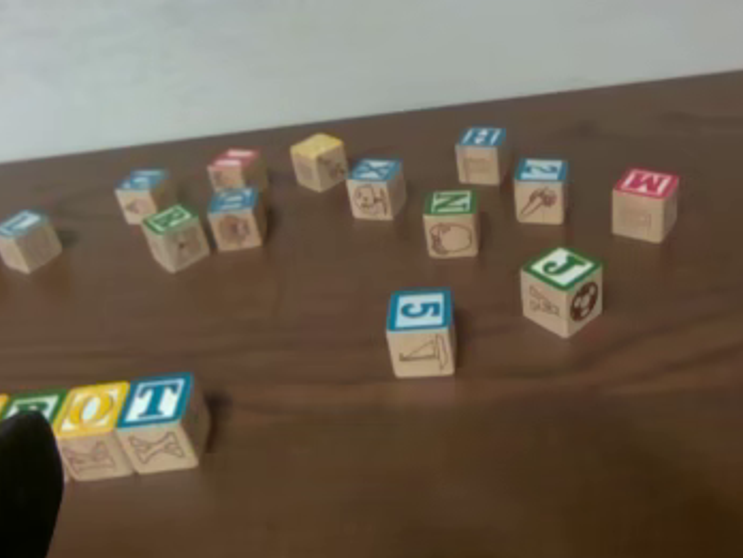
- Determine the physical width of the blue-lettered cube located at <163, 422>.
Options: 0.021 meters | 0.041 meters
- 0.041 meters
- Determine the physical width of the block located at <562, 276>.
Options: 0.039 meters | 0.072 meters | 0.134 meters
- 0.039 meters
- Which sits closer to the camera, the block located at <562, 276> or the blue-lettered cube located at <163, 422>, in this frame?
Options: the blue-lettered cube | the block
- the blue-lettered cube
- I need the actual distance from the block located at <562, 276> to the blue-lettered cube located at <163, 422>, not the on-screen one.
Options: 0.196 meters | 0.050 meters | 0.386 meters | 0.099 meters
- 0.196 meters
